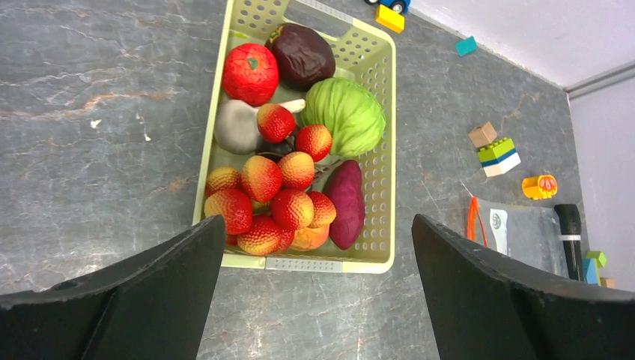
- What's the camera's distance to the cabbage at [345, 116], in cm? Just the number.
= 34.4
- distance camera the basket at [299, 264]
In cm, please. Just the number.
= 30.1
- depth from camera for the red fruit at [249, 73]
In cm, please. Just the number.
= 33.4
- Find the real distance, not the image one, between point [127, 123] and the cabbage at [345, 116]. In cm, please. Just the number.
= 22.6
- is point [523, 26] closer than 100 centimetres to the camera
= yes
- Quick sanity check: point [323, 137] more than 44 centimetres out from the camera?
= no
